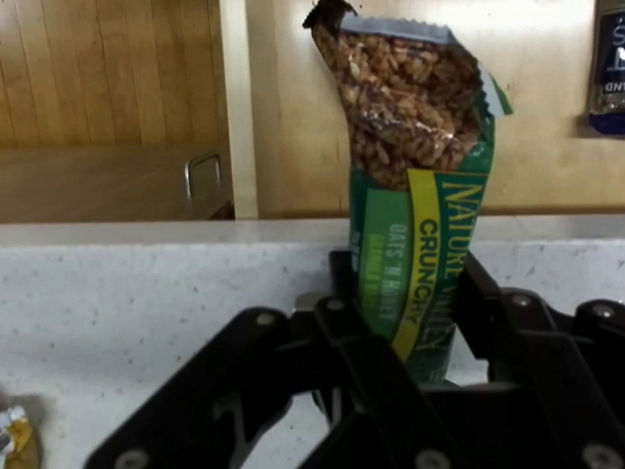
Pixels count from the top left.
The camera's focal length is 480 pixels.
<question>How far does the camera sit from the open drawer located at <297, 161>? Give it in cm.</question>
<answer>32.7 centimetres</answer>
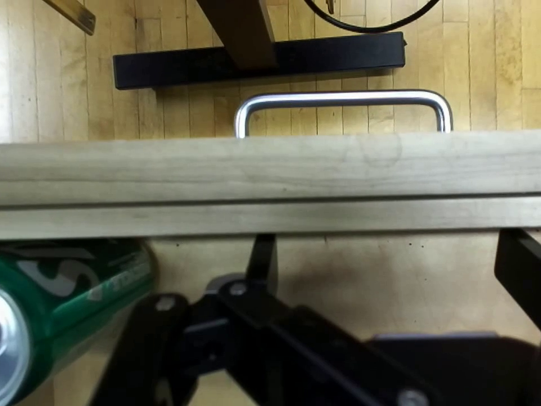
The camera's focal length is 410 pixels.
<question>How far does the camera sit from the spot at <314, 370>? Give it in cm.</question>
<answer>8.0 centimetres</answer>
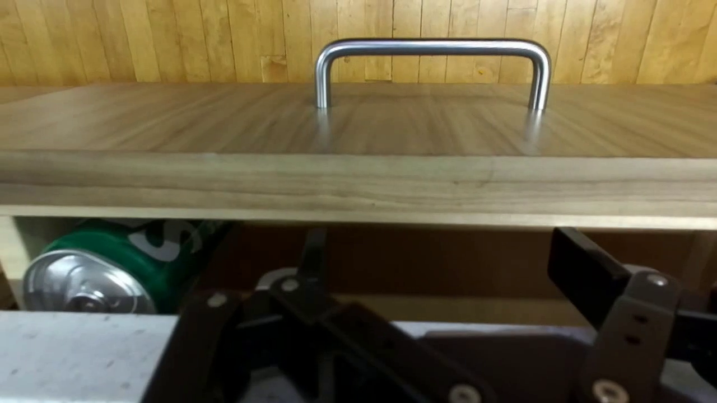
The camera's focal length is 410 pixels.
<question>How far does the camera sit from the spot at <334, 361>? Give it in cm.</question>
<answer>9.0 centimetres</answer>
